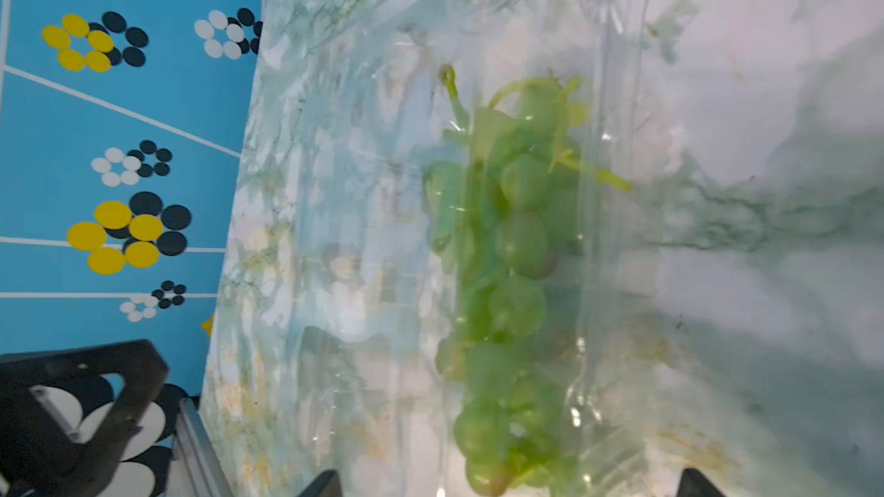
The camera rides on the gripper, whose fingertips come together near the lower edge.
* **sideways alignment to the container at (436, 390):** 0.032 meters left
* **approach-axis distance from the jaw tips to the container at (436, 390):** 0.092 meters
